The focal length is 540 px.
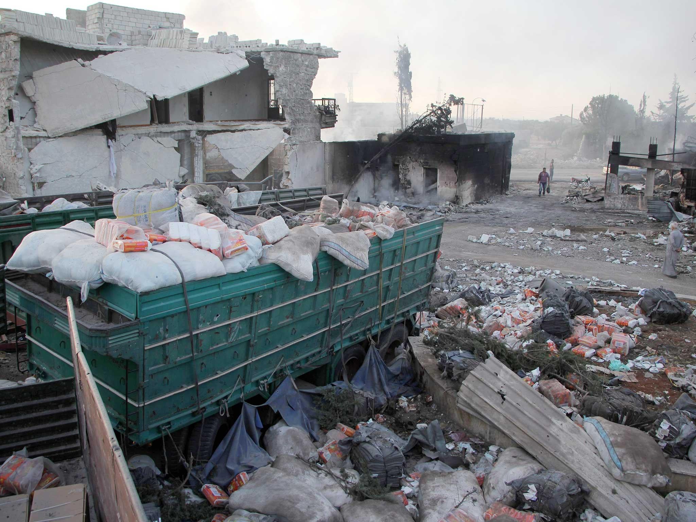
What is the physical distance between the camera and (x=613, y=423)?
4586 millimetres

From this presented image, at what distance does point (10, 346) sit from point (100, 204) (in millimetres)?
2825

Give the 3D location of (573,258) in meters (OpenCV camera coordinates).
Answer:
(5.16, -0.06, 12.28)

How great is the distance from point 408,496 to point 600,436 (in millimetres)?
1646

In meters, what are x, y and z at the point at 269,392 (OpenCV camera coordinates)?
(-0.74, 1.24, 5.03)

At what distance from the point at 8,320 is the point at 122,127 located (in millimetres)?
9827

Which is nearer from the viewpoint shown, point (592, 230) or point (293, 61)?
point (592, 230)

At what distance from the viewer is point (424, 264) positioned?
7.10 meters

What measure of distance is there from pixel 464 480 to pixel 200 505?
6.75 ft

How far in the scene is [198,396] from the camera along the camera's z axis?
13.9 ft

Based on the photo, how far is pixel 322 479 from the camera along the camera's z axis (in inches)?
165

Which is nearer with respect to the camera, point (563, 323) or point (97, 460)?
point (97, 460)

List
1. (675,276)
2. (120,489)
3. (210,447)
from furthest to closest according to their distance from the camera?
1. (675,276)
2. (210,447)
3. (120,489)

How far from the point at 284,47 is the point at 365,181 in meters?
6.08

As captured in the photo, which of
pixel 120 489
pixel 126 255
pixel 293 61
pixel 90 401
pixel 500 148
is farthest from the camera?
pixel 500 148

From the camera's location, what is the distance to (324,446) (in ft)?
15.9

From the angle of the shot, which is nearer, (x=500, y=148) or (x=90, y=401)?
(x=90, y=401)

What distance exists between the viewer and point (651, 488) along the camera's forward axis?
13.6 ft

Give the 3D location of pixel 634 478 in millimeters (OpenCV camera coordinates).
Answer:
(2179, 1652, 4074)

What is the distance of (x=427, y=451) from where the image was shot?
193 inches

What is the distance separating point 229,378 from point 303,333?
3.12ft

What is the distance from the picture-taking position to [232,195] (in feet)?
26.2

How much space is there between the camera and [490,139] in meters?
22.0
